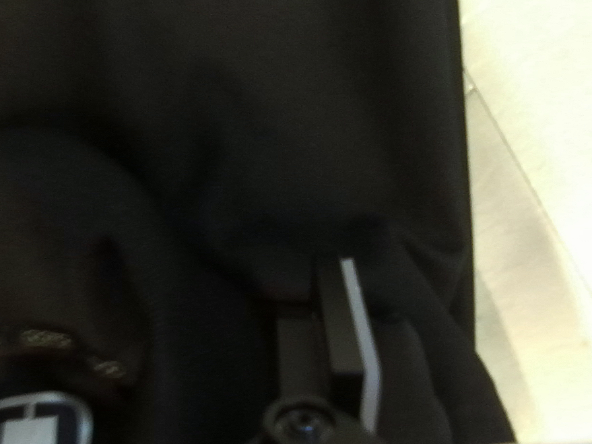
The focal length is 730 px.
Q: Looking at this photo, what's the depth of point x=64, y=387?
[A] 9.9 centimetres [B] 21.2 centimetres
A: B
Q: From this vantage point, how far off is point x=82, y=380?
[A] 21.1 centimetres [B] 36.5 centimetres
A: A
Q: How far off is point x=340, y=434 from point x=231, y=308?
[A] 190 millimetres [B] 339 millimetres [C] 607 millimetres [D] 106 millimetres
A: D
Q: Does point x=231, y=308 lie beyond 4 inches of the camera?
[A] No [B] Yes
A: B
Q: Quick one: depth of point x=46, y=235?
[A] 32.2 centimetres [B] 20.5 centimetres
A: B
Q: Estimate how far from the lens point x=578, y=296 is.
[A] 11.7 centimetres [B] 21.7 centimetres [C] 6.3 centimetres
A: B
